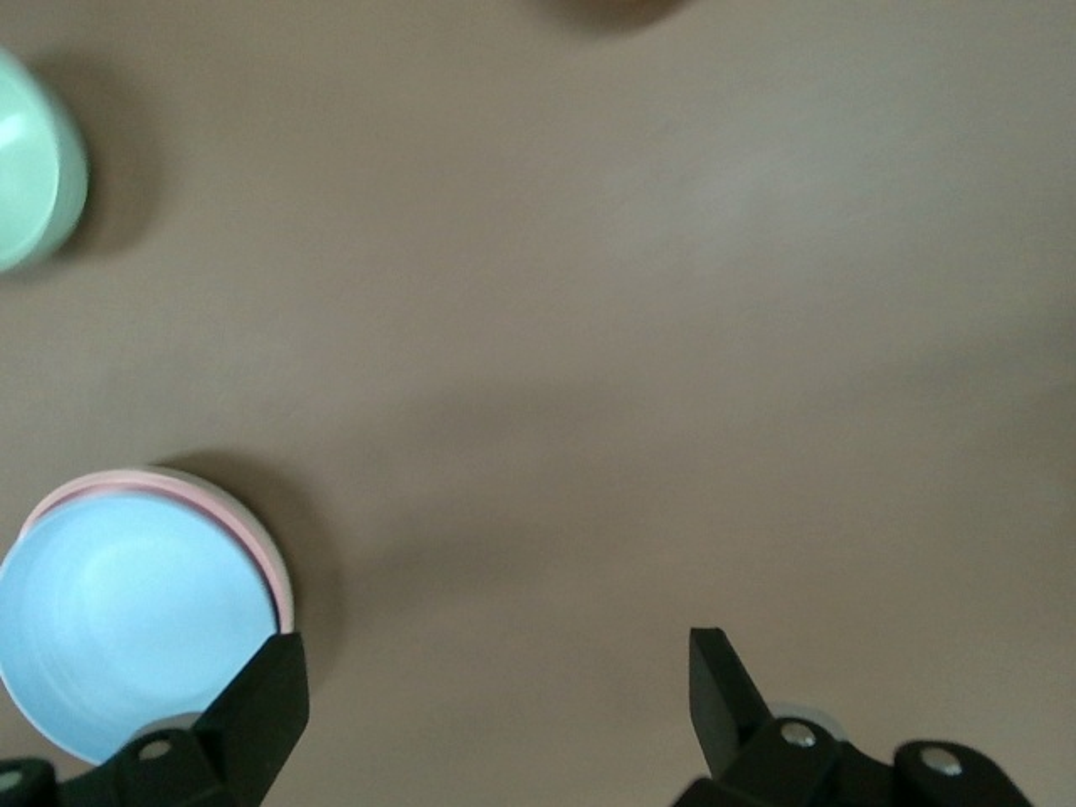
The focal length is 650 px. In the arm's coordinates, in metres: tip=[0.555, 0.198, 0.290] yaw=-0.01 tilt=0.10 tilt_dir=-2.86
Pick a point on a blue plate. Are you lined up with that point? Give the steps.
Blue plate: pixel (137, 606)
Going straight down, the gripper lands at: (562, 432)
Offset right in the picture ≈ -0.294 m
Offset up in the picture ≈ -0.116 m
Picture right, in the arm's axes = (cos(yaw), sin(yaw)) = (cos(-0.01), sin(-0.01)) = (1.000, -0.010)
Picture up, in the arm's axes = (-sin(yaw), cos(yaw)) = (0.010, 1.000)
Move = offset right × picture right + offset up × picture up = -0.294 × (1.000, -0.010) + (-0.116) × (0.010, 1.000) = (-0.295, -0.113) m
Goal = tip + move = (0.555, 0.198) + (-0.295, -0.113) = (0.260, 0.085) m
Length of the move = √((-0.295)² + (-0.113)²) = 0.316 m
Lined up (within 0.02 m)? 0.316 ≥ 0.02, so no
